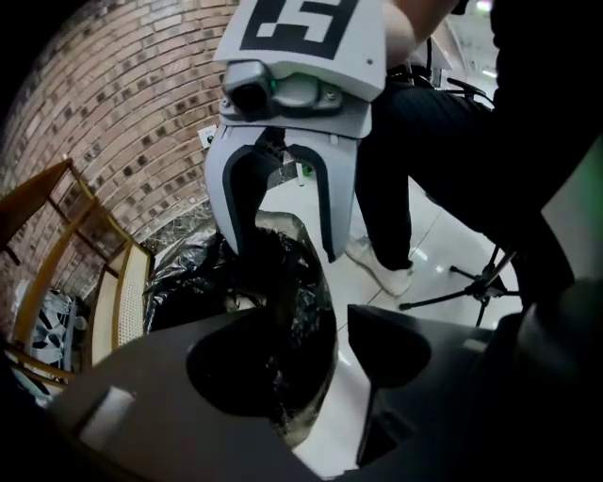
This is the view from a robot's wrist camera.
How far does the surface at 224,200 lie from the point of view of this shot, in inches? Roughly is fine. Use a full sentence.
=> The surface at 224,200 sits 4 inches from the camera.
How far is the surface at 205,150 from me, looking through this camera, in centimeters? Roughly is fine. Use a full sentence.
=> The surface at 205,150 sits 52 centimeters from the camera.
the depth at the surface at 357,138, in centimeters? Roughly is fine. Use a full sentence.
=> Along the camera's viewing axis, the surface at 357,138 is 9 centimeters out.
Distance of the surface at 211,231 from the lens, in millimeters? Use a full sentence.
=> The distance between the lens and the surface at 211,231 is 174 millimeters.
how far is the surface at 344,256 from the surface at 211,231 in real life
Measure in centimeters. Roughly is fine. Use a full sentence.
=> A string stretched from the surface at 211,231 to the surface at 344,256 would measure 42 centimeters.
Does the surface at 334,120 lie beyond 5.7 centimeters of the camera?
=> yes
